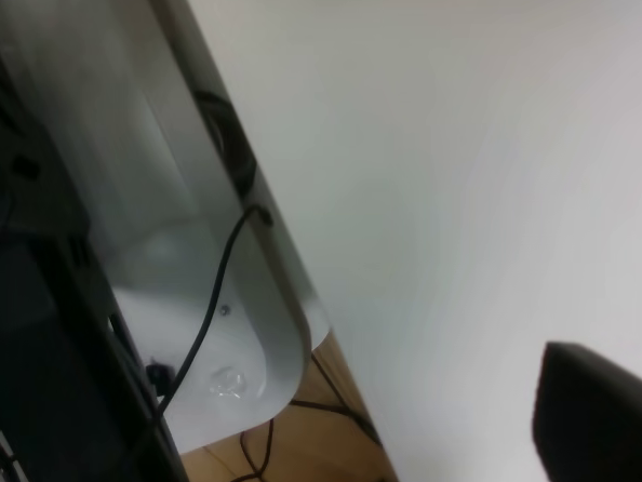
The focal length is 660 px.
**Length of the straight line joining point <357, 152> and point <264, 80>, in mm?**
58 millimeters

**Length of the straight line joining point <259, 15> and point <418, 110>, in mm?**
89 millimeters

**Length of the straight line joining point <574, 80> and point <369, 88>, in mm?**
92 millimeters

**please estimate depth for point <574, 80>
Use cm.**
30.2 centimeters

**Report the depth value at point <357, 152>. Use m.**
0.326 meters

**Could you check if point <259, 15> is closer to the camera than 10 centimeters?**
No

